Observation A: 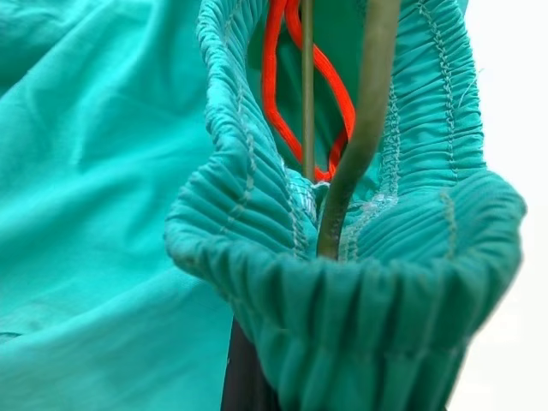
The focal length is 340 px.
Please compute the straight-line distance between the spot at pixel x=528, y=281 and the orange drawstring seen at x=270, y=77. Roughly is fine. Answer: Approx. 18 centimetres
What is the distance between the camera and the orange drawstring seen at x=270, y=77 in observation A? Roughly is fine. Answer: Approx. 13 centimetres
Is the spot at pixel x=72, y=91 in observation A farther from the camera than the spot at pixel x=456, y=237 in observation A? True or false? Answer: True
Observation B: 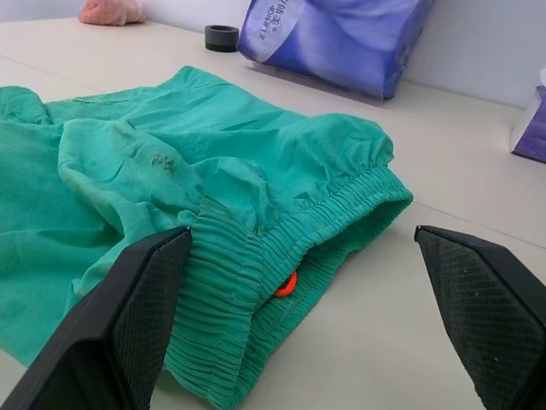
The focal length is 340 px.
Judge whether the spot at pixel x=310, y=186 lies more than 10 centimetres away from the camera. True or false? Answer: True
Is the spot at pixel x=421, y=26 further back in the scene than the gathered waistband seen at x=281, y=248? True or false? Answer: True
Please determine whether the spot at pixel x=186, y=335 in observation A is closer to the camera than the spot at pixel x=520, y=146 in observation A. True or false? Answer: True
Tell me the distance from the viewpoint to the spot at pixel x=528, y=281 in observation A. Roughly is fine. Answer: Approx. 18 centimetres
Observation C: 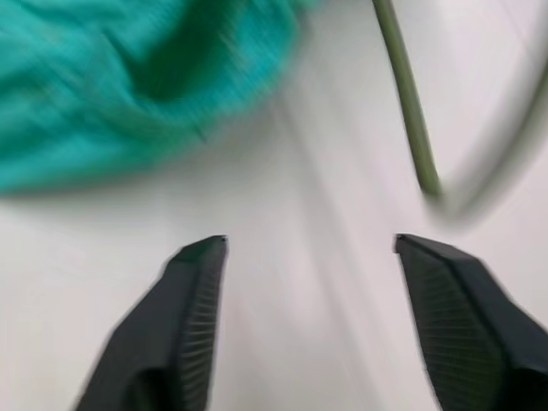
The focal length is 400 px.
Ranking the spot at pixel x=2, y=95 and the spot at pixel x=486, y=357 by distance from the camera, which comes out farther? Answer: The spot at pixel x=2, y=95
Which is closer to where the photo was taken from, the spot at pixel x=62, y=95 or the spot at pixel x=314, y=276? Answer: The spot at pixel x=62, y=95
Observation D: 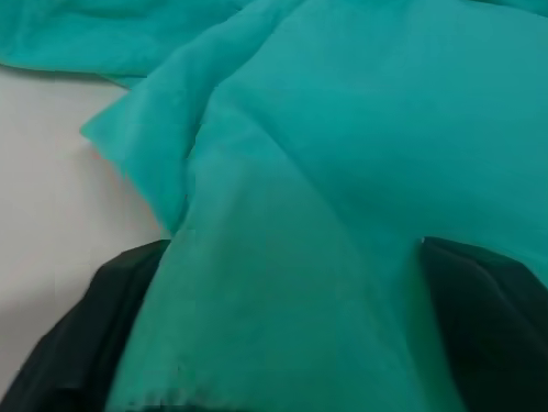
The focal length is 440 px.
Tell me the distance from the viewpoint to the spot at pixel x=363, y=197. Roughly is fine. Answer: Approx. 10 centimetres
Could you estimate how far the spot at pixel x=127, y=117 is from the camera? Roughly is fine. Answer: Approx. 11 centimetres
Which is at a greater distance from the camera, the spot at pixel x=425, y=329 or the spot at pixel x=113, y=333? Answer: The spot at pixel x=425, y=329
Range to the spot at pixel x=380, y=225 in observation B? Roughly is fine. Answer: Approx. 20 centimetres
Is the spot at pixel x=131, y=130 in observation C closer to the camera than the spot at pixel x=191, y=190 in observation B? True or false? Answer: False
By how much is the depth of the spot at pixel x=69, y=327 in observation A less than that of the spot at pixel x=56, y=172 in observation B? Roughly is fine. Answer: 4 centimetres
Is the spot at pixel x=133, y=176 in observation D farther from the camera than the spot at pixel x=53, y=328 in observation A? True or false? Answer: False
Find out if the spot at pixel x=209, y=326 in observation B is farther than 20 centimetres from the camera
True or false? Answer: False
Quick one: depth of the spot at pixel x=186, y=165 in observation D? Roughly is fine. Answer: Approx. 10 centimetres
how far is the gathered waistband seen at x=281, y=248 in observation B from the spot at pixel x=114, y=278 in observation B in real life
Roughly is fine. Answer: Approx. 10 centimetres
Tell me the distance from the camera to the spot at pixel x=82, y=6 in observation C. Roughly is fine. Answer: Approx. 17 centimetres
